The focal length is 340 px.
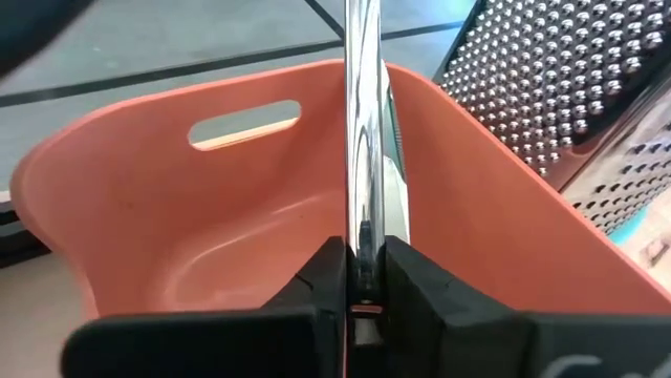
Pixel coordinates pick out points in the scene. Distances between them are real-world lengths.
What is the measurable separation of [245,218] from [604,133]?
0.465 feet

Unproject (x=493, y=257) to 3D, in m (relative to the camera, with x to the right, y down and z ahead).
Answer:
(0.061, 0.025, 0.132)

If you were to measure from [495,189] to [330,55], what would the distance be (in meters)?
1.950

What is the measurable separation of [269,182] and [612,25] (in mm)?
134

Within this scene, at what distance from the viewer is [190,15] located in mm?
1952

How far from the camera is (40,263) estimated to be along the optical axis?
0.499ft

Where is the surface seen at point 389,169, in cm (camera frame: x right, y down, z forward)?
(1.7, -0.8, 11.4)

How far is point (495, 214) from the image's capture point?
0.413 feet

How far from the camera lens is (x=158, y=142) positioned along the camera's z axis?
0.115 metres

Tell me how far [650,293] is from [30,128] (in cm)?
174.3

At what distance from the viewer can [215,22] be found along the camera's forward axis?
1.947 metres

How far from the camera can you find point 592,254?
0.336ft

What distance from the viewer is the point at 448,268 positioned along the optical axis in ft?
0.504

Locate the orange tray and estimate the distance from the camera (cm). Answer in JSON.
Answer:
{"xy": [137, 211], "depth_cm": 11.5}

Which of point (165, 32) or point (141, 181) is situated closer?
point (141, 181)

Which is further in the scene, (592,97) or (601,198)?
(601,198)

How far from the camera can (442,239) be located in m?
0.151

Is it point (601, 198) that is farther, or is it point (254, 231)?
point (254, 231)
